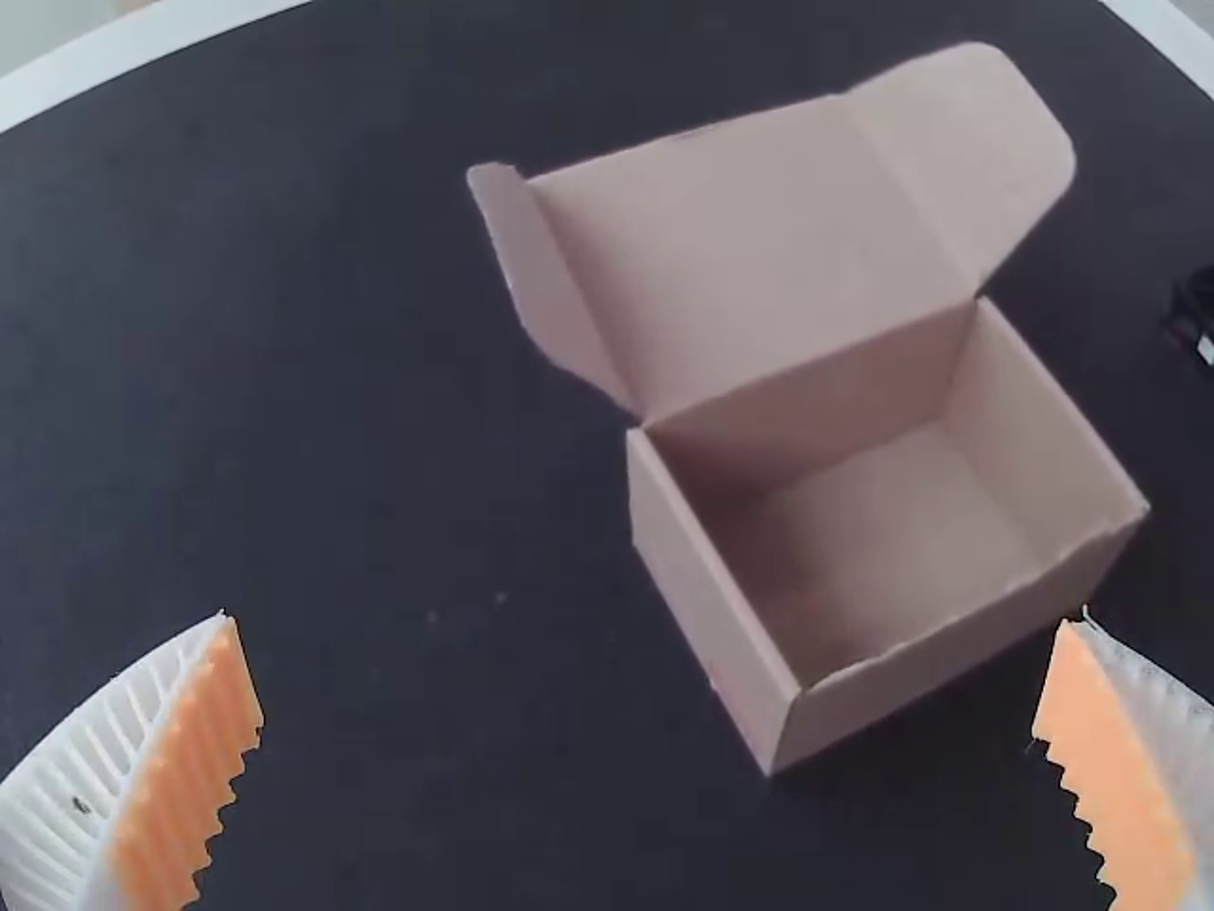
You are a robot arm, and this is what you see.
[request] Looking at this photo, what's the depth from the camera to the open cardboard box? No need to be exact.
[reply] approximately 20 inches
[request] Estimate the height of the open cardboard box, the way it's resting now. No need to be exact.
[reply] approximately 7 inches
